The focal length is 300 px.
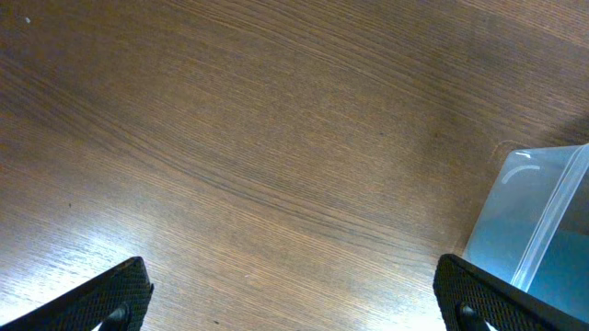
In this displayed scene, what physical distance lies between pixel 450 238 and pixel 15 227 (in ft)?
1.578

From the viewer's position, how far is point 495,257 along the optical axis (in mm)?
248

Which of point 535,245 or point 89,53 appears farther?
point 89,53

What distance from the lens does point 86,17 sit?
315 millimetres

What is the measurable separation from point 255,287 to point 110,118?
0.794 ft

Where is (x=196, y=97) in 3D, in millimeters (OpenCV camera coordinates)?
(-104, -72, 316)

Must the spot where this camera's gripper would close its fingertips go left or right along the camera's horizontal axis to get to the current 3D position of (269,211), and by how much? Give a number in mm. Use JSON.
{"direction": "left", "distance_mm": 27}

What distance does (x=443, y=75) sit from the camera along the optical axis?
30.4cm

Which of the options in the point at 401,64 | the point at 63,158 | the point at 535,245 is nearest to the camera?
the point at 535,245

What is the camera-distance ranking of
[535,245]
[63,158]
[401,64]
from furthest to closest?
[63,158]
[401,64]
[535,245]

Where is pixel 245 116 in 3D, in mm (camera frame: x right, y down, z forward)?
(-52, -52, 315)

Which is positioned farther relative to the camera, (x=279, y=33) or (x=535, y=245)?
(x=279, y=33)

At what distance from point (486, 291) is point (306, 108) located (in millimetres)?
259

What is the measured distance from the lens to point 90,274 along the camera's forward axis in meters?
0.334

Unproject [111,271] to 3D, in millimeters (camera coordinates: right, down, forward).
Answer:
(-49, 29, 80)

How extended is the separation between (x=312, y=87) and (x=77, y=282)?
341mm

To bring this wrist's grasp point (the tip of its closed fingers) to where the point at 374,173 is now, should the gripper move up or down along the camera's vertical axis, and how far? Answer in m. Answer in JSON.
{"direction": "up", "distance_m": 0.026}

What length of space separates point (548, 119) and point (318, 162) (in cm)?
23.8

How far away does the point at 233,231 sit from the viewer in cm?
32.4

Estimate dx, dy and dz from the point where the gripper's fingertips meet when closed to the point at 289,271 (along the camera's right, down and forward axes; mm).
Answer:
(-5, 81, 229)

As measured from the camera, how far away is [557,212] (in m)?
0.196

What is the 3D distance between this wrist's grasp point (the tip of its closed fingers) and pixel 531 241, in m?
0.198

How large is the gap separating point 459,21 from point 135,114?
0.351m

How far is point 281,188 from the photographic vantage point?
319mm

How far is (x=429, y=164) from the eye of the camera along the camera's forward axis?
0.310 metres

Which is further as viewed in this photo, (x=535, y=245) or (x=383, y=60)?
(x=383, y=60)

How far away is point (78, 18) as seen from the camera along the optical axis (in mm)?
316
